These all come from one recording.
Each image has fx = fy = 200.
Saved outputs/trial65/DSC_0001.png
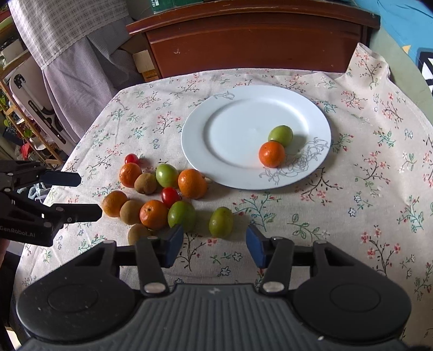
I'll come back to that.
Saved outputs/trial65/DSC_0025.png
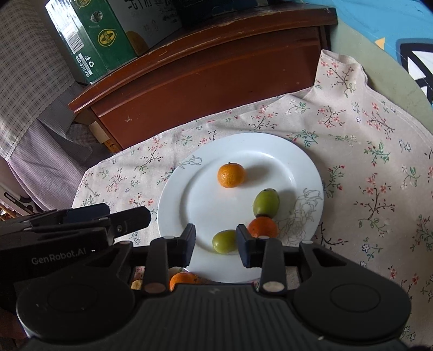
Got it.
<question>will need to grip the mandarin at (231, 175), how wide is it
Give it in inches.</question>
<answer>1.4 inches</answer>
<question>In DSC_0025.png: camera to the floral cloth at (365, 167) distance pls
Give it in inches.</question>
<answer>7.9 inches</answer>
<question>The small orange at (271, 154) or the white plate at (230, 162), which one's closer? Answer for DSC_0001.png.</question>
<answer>the small orange</answer>
